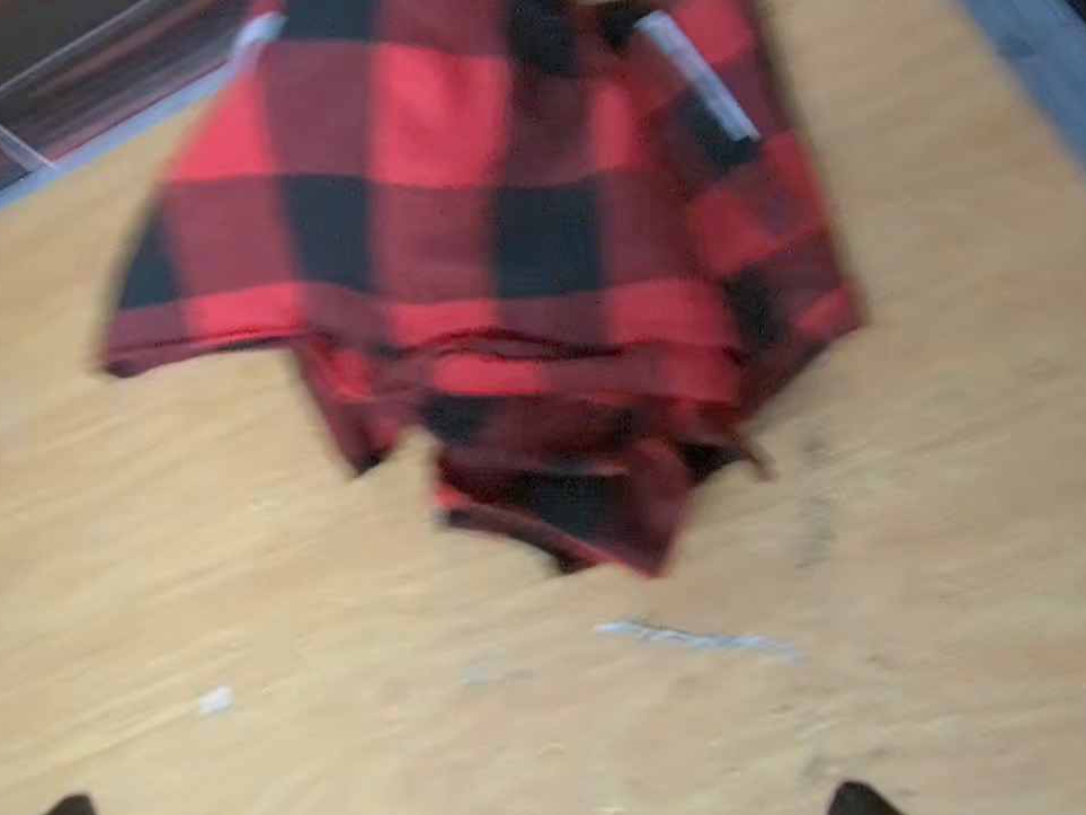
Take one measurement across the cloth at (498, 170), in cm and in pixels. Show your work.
True size: about 21.8 cm
Edges: (241, 56), (850, 327)
Size in the image = sqrt((850 - 241)^2 + (327 - 56)^2) = 667 px
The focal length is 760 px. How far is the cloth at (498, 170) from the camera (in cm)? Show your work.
Depth = focal length * true size / size in the image = 760 * 21.8 / 667 = 24.8 cm
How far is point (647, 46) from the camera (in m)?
0.297
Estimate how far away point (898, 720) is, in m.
0.214
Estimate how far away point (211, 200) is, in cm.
25.2
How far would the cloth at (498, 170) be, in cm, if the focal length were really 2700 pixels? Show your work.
Depth = focal length * true size / size in the image = 2700 * 21.8 / 667 = 88.2 cm
